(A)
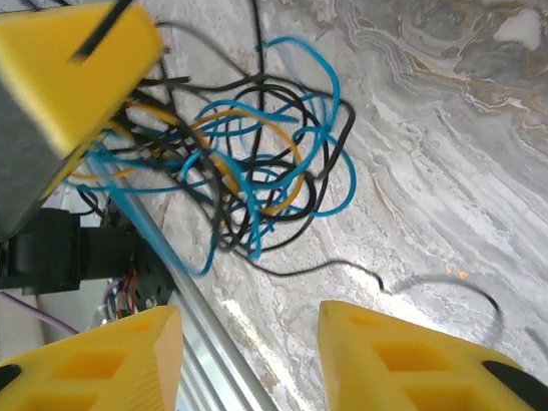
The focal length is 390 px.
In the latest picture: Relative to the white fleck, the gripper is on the left.
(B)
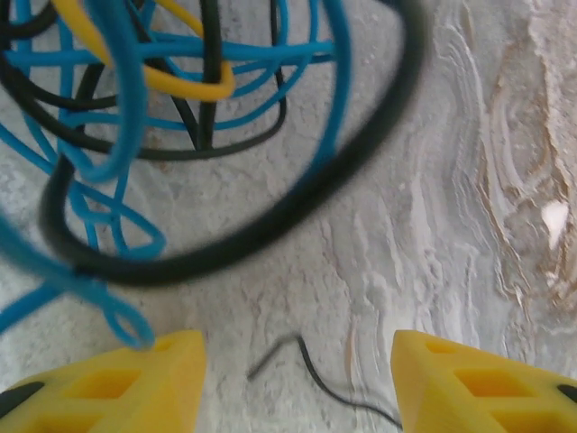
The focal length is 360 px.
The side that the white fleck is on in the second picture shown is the right.
